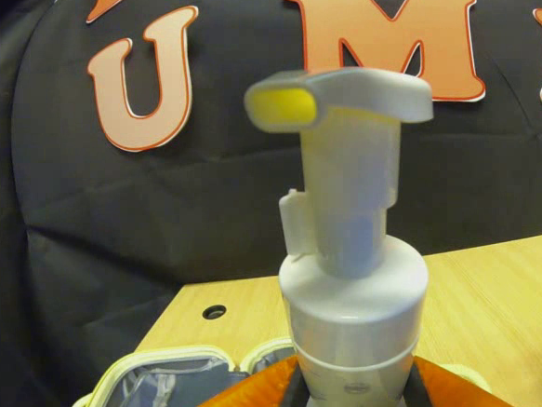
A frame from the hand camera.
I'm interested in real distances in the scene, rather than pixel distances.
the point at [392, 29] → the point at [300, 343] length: 588 mm
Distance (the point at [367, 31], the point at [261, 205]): 444 mm
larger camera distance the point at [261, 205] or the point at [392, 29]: The point at [261, 205]
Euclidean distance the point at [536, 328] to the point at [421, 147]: 443 mm
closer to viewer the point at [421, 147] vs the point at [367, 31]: The point at [367, 31]
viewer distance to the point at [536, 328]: 291 mm
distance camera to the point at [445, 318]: 404 mm
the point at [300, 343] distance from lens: 90 mm
